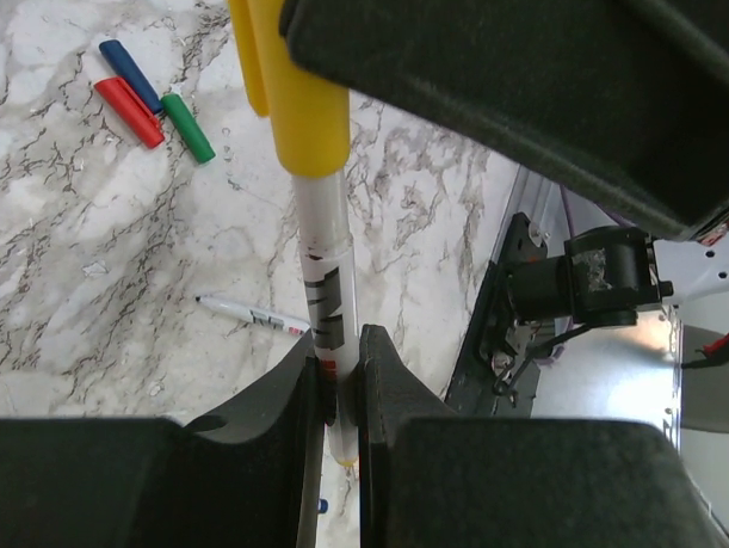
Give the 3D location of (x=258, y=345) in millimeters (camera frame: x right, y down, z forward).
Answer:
(-66, 45, 293)

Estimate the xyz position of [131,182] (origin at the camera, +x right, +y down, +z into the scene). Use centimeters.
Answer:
(-12.8, -5.1, 25.8)

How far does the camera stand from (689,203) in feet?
0.264

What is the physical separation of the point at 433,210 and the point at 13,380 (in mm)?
338

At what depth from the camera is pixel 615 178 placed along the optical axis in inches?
3.00

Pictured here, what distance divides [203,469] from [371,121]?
390 millimetres

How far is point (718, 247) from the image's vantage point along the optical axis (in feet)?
1.171

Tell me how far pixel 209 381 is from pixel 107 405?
5.3 cm

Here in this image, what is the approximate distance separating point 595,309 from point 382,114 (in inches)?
9.96

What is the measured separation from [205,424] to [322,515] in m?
0.266

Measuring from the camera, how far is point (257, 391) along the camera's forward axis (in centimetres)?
9.1

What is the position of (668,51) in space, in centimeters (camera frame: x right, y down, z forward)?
(4.2, -3.1, 6.4)

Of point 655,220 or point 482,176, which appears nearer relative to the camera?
point 655,220

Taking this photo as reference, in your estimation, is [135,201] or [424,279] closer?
[135,201]

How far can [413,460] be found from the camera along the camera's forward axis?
3.5 centimetres

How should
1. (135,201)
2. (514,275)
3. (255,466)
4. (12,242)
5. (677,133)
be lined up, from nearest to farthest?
1. (255,466)
2. (677,133)
3. (12,242)
4. (135,201)
5. (514,275)

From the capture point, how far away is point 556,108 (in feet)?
0.216

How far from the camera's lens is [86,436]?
0.108ft

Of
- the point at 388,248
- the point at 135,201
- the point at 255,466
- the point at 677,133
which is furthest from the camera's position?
the point at 388,248

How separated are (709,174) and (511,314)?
1.370ft

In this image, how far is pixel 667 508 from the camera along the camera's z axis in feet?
0.098

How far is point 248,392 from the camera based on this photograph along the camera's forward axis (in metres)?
0.091

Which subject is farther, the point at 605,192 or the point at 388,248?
the point at 388,248
